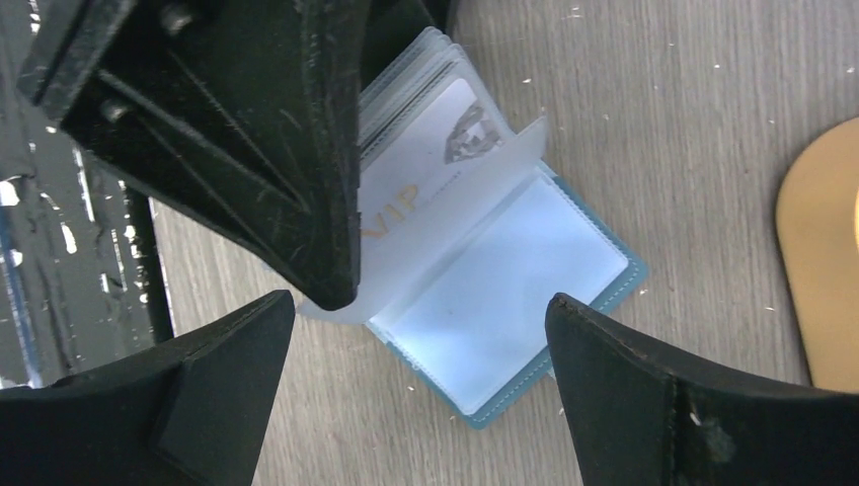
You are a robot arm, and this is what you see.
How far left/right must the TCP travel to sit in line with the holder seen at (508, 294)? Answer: Roughly 0.039 m to the right.
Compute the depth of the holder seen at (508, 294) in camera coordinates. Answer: I'd estimate 0.187 m.
